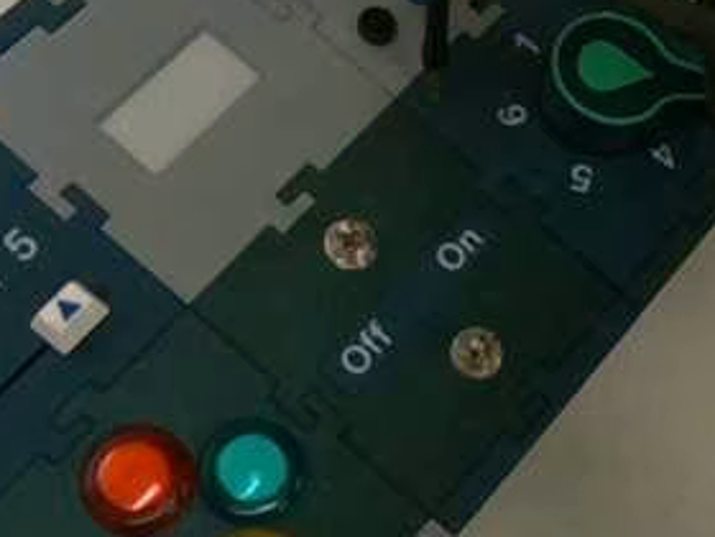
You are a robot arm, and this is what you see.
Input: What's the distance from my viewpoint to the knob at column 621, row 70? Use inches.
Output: 14.6 inches
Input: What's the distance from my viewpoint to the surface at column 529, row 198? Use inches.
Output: 14.7 inches
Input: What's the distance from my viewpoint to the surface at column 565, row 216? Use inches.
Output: 14.7 inches
